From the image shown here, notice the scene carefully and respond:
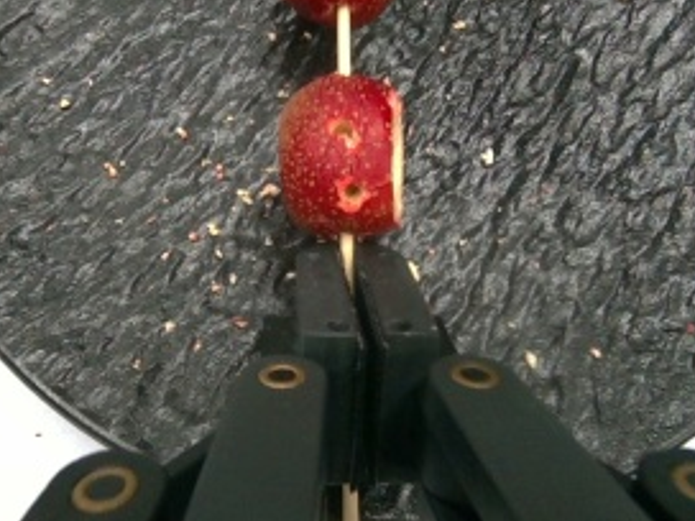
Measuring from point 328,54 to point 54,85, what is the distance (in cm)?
6.2

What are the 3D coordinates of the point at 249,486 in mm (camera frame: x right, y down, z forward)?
(-10, 22, 54)

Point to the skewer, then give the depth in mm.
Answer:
[343,256], 98 mm

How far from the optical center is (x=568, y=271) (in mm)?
125

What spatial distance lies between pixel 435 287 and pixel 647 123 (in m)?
0.066

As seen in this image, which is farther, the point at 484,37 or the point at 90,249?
the point at 484,37

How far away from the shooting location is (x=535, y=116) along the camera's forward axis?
0.137 metres

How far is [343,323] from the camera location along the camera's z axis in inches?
3.17

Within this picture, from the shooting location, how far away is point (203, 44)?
12.6cm

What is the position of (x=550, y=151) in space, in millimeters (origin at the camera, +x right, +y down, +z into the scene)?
(47, -25, 135)

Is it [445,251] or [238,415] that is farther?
[445,251]

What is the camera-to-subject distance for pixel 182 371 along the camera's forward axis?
101 millimetres

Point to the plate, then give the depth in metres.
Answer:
(29, 141), 0.108 metres

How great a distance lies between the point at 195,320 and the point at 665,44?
0.130 metres

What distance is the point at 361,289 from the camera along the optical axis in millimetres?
91

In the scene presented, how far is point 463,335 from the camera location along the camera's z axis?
4.63 inches

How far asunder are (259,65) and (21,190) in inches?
2.35

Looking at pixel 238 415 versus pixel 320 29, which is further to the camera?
pixel 320 29

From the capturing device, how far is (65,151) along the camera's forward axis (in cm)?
11.0
